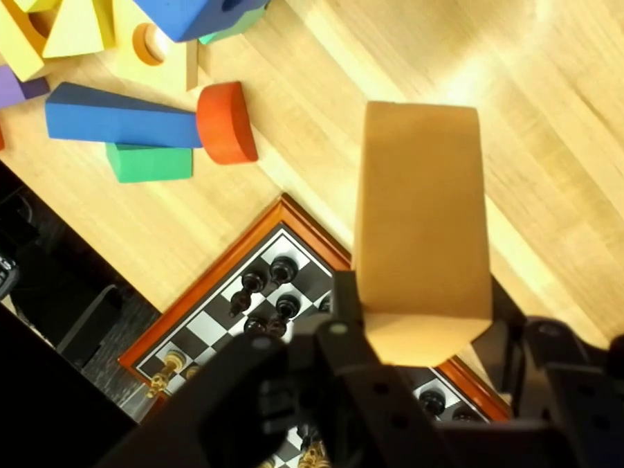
Q: Ignore everything else; how wide is the green block at (152, 163)?
A: 36 mm
Q: Measure longest side of the red half-round block at (225, 123).
A: 76 mm
Q: How broad is the orange triangular block at (422, 208)?
A: 41 mm
Q: Length of the orange triangular block at (422, 208) (longest side)?
A: 90 mm
Q: The red half-round block at (225, 123) — depth?
A: 471 mm
Q: I'm wondering whether the red half-round block at (225, 123) is less wide than 110 mm. Yes or no?
A: yes
Q: So how long's the green block at (152, 163)?
A: 81 mm
Q: Work out how far the orange triangular block at (422, 208) is from the camera's viewpoint.
A: 157 mm
